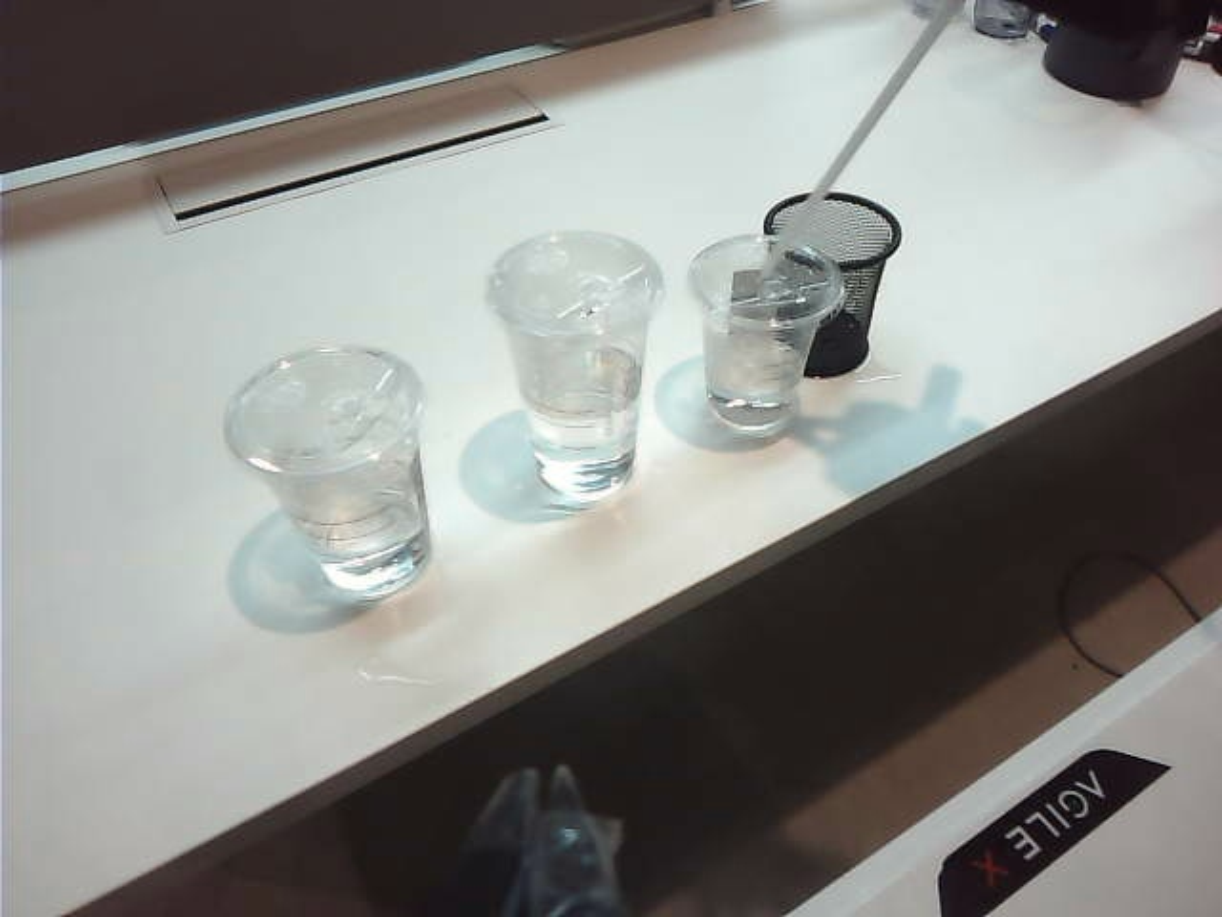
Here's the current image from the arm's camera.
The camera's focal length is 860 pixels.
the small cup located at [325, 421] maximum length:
13.6 cm.
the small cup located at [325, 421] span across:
8.3 cm.
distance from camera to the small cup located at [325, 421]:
42.9 cm.
